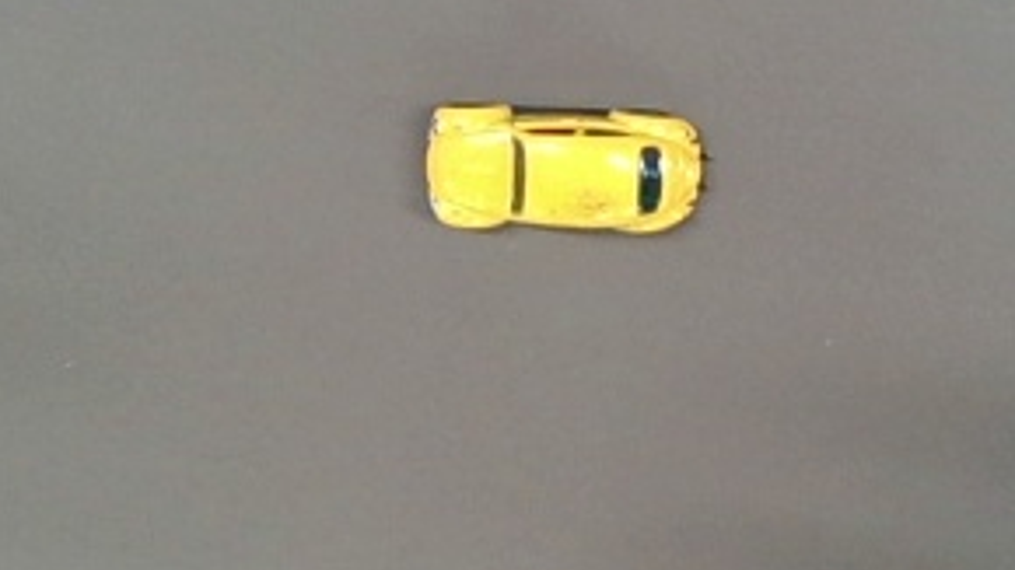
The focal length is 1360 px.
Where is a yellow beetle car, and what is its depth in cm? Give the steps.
Position in the image: (624, 173)
Edges: (428, 166), (701, 172)
Span in the image = √((701 - 428)² + (172 - 166)²) = 273 px
Real span ≈ 10.4 cm
Distance from the camera = focal length × real span / span in the image = 1360 × 10.4 / 273 = 51.8 cm
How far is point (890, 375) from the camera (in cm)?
55.7
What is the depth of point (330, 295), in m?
0.562
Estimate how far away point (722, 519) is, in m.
0.574
